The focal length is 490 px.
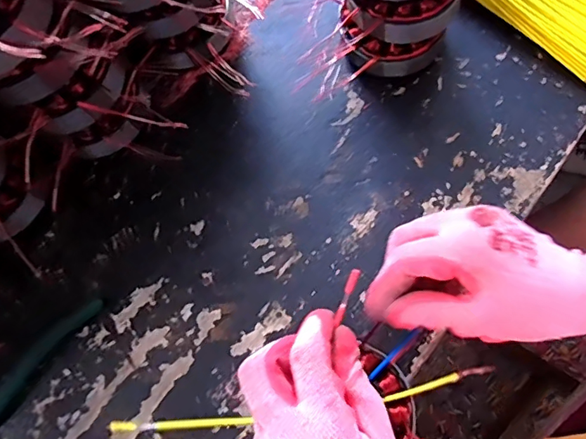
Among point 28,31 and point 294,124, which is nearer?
point 28,31

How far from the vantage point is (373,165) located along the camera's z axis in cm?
38.5

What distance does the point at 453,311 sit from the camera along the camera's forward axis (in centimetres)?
27.0

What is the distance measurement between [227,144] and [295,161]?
5.9cm

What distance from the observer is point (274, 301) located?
367 mm

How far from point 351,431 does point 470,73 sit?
0.970 feet

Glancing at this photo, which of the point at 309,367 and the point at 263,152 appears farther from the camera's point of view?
the point at 263,152

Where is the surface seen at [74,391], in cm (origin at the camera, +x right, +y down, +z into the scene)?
(-14.8, 11.7, 37.3)

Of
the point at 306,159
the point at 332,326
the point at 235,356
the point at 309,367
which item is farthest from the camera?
the point at 306,159

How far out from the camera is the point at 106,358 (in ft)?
1.238

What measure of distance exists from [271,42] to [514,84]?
21.1 centimetres

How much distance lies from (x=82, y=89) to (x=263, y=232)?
161 mm

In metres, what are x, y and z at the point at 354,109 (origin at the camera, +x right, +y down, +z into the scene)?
(0.053, -0.093, 0.401)

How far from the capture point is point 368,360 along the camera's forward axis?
1.003 ft

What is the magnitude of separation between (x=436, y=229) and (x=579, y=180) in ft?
2.481

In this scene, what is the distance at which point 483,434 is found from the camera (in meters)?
0.810

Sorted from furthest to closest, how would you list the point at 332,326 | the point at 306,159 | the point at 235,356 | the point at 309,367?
the point at 306,159 → the point at 235,356 → the point at 332,326 → the point at 309,367

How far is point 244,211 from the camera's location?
39.4 centimetres

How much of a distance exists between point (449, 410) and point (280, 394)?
2.213 ft

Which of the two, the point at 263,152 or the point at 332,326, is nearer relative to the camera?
the point at 332,326

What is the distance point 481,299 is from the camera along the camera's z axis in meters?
0.258

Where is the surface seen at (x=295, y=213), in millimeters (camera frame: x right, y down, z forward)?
(4, -6, 385)

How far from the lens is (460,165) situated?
372 mm
